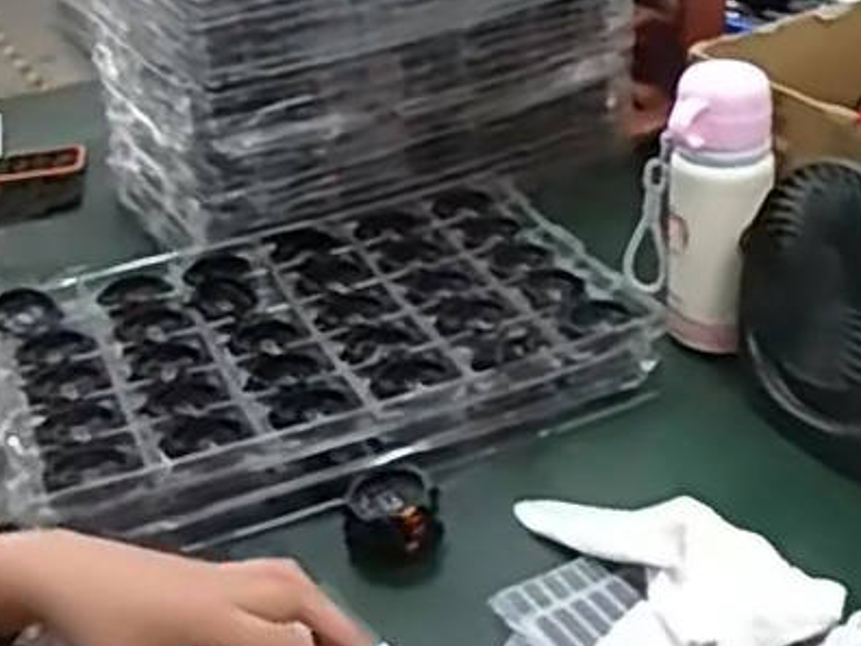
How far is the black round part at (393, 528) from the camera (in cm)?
80.3
